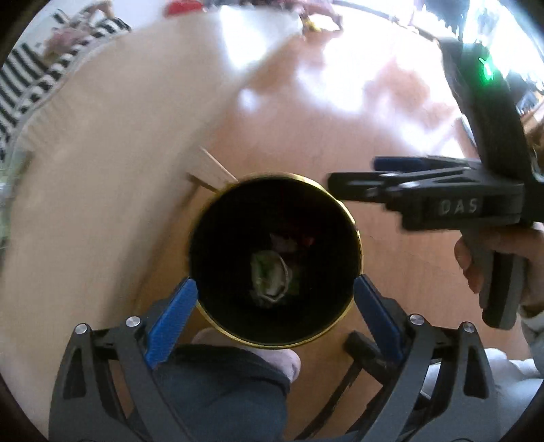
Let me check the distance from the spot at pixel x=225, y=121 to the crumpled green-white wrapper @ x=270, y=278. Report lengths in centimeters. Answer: 58.4 cm
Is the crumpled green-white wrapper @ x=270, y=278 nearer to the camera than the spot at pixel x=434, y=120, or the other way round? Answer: the crumpled green-white wrapper @ x=270, y=278
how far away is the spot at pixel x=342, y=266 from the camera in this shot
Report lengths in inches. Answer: 12.4 in
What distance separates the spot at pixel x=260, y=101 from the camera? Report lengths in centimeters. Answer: 72.6 cm
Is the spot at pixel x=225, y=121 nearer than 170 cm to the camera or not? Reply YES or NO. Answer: YES
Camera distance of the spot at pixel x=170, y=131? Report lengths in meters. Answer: 0.102 m
